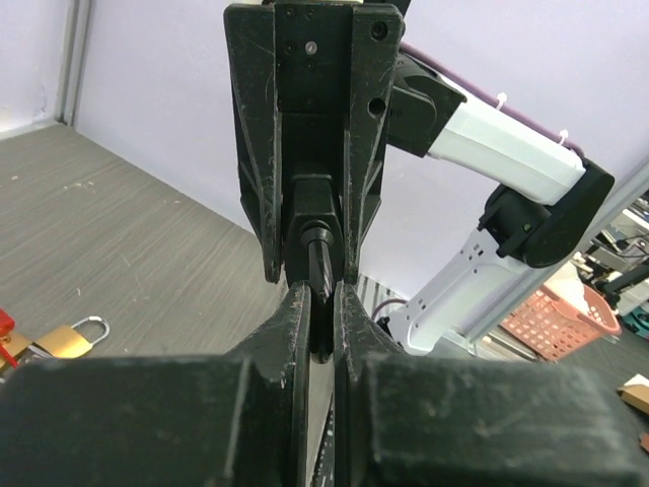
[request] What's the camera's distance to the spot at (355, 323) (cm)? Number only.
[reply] 10.1
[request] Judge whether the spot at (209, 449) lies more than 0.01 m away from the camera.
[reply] yes
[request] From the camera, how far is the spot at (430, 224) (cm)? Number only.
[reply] 81.7
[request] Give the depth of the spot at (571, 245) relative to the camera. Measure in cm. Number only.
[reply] 42.9
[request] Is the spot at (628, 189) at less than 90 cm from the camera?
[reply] yes
